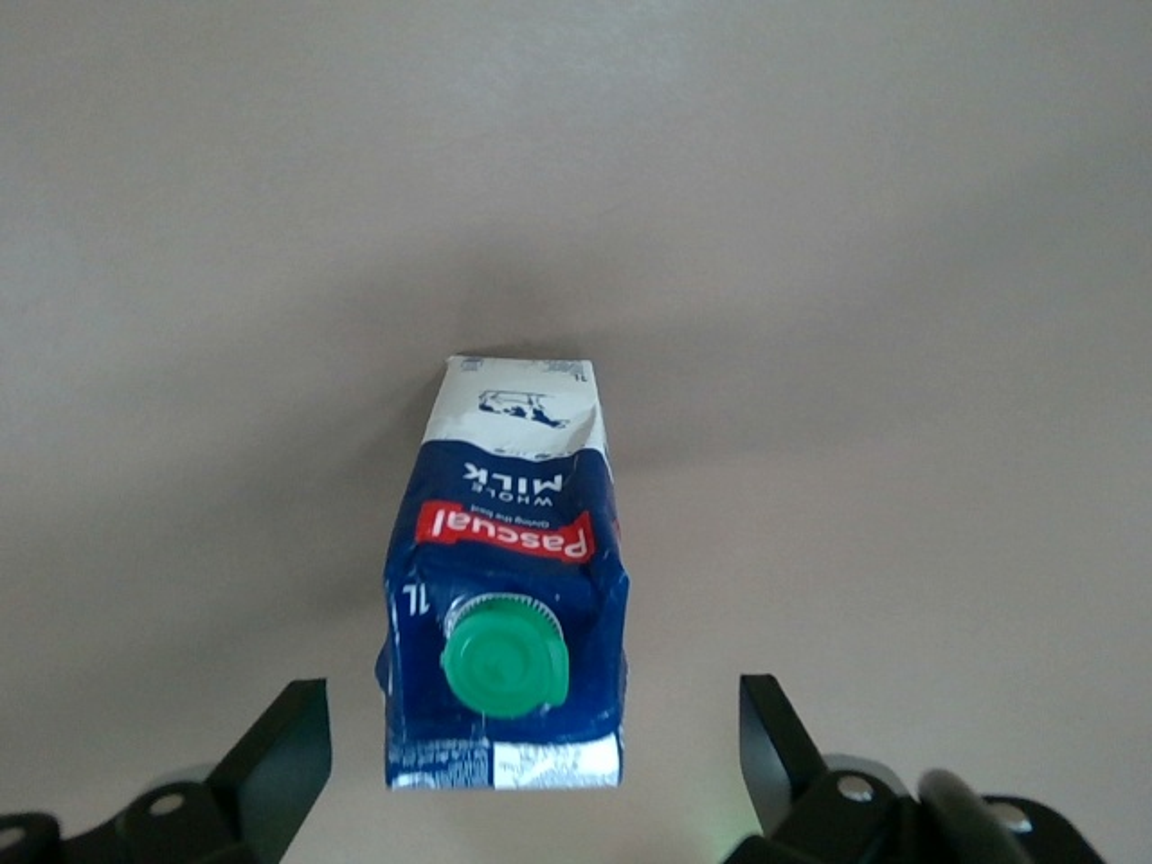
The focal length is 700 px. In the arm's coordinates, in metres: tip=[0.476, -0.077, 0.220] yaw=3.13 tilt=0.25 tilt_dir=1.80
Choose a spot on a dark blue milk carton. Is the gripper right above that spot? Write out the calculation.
Dark blue milk carton: at (501, 670)
Spot straight below the gripper: (533, 616)
Gap right in the picture ≈ -0.010 m
Gap up in the picture ≈ -0.013 m
Picture right, in the arm's axes = (cos(yaw), sin(yaw)) = (cos(3.13), sin(3.13)) = (-1.000, 0.012)
Picture up, in the arm's axes = (-sin(yaw), cos(yaw)) = (-0.012, -1.000)
Move = gap right × picture right + gap up × picture up = -0.010 × (-1.000, 0.012) + (-0.013) × (-0.012, -1.000) = (0.010, 0.013) m
New position = tip + move = (0.476, -0.077) + (0.010, 0.013) = (0.486, -0.064) m
Length of the move = √(0.010² + 0.013²) = 0.016 m
Lined up (within 0.02 m)? 0.016 < 0.02, so yes
